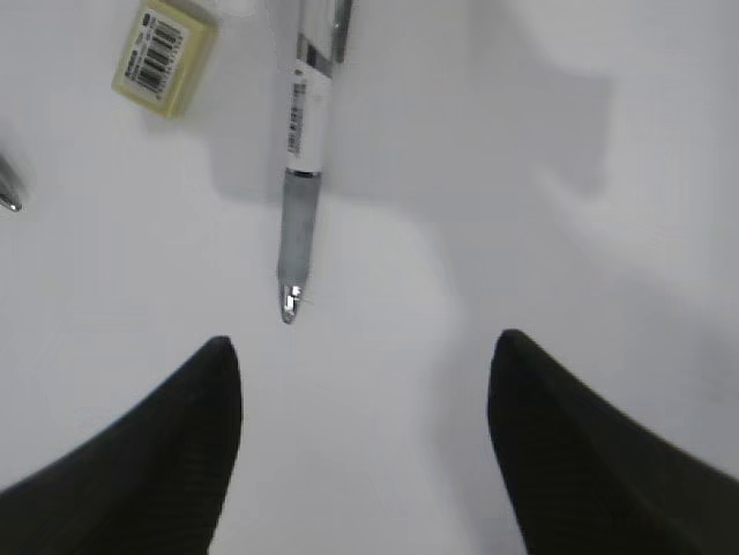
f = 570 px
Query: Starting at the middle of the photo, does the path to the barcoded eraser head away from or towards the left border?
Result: towards
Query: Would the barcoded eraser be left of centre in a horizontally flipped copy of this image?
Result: no
